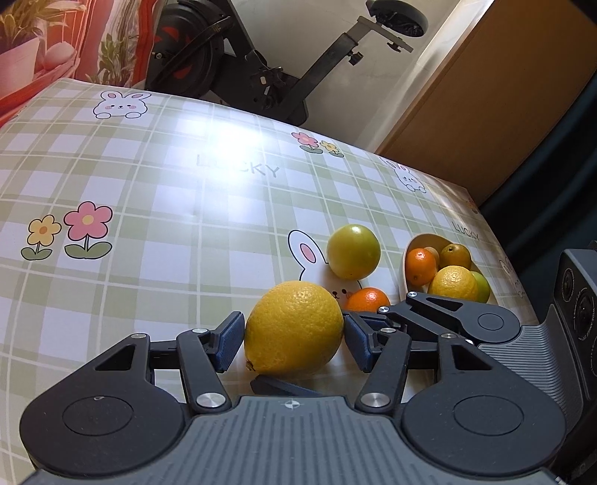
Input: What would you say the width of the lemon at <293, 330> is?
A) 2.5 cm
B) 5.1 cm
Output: B) 5.1 cm
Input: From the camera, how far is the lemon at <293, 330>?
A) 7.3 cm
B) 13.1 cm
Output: B) 13.1 cm
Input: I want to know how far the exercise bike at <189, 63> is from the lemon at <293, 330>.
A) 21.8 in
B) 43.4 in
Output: B) 43.4 in
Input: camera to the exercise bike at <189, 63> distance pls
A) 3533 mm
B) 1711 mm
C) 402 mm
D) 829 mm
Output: D) 829 mm
